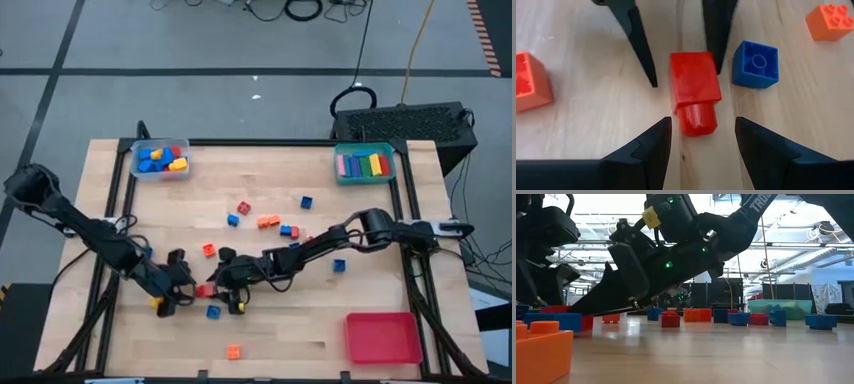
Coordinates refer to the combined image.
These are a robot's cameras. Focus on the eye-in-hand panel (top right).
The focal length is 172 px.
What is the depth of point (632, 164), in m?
0.051
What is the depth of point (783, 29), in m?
0.187
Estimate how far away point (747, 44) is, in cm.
14.5
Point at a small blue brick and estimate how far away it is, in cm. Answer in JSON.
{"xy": [755, 62], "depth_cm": 14.7}
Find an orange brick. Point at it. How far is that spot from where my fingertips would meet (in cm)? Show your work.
Where the fingertips would meet: at (702, 126), depth ~ 11.0 cm
Orange brick: at (531, 80), depth ~ 10.7 cm
Ahead = object depth - fingertip depth = 10.7 - 11.0 = -0.3 cm
Right of the fingertips ~ -10.8 cm
Down from the fingertips ~ -3.0 cm
Distance = sqrt(ahead**2 + right**2 + down**2) = sqrt((-0.3)**2 + (-10.8)**2 + (-3.0)**2) = 11.2 cm
